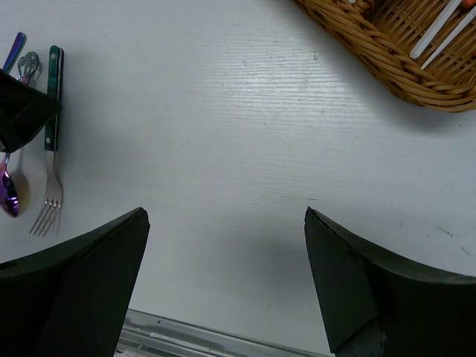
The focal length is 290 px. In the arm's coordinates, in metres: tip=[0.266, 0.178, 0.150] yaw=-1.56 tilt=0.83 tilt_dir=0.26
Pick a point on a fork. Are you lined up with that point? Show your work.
Fork: at (50, 149)
Spot straight below the gripper: (269, 188)
Offset right in the image ≈ -0.251 m
Offset up in the image ≈ 0.038 m
Image right, in the arm's axes = (cos(yaw), sin(yaw)) = (cos(-1.56), sin(-1.56)) = (0.011, -1.000)
Image up, in the arm's axes = (-sin(yaw), cos(yaw)) = (1.000, 0.011)
Move = offset right · image right + offset up · image up = -0.251 · (0.011, -1.000) + 0.038 · (1.000, 0.011) = (0.035, 0.251) m
Target = tip + move = (0.266, 0.178) + (0.035, 0.251) = (0.301, 0.429) m
Distance to move = √(0.035² + 0.251²) = 0.253 m
Lined up (within 0.02 m)? 0.253 ≥ 0.02, so no
